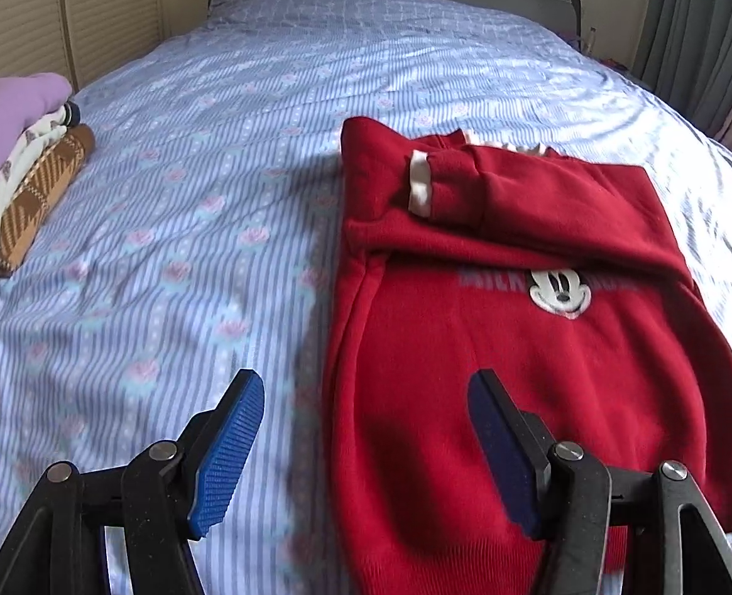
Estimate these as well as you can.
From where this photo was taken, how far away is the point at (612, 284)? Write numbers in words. Twenty-eight centimetres
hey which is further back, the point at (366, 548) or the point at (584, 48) The point at (584, 48)
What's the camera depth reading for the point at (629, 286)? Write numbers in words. Twenty-eight centimetres
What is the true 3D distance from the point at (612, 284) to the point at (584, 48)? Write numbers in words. Two hundred thirty-three centimetres
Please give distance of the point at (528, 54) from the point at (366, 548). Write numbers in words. One hundred twenty-seven centimetres
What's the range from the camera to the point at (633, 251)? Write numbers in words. Twenty-seven centimetres
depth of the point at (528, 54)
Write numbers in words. Ninety-four centimetres
